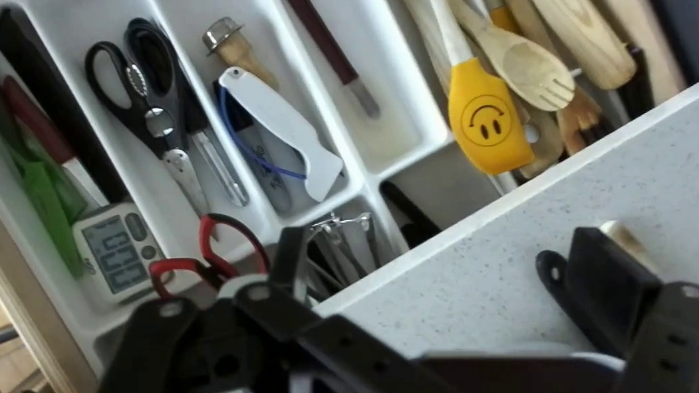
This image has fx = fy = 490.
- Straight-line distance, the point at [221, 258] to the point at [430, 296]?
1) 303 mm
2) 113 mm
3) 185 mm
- 3) 185 mm
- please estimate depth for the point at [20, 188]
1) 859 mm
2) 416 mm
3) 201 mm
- 2) 416 mm
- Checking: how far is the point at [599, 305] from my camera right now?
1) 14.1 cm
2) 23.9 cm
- 1) 14.1 cm
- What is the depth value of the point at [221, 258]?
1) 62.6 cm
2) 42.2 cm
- 2) 42.2 cm
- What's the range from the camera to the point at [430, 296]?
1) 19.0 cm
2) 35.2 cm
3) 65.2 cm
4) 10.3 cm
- 2) 35.2 cm
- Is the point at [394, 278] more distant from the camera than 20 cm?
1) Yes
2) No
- 1) Yes
